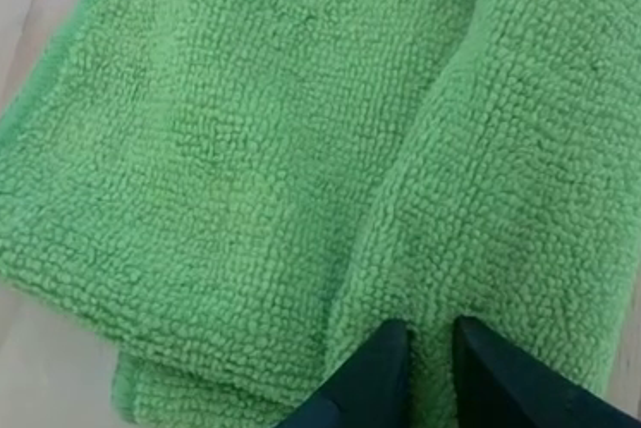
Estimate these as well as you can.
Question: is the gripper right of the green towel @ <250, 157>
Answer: yes

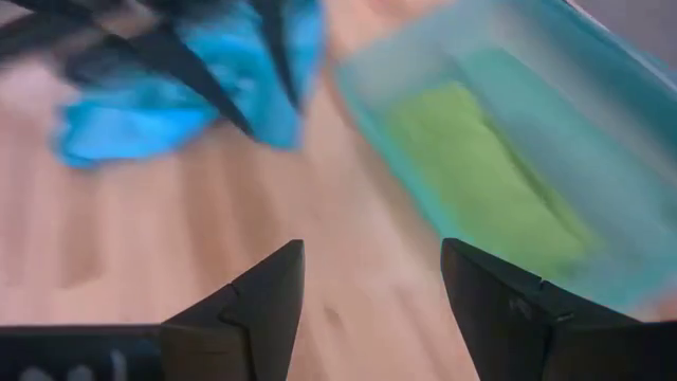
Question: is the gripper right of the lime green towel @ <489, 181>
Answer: no

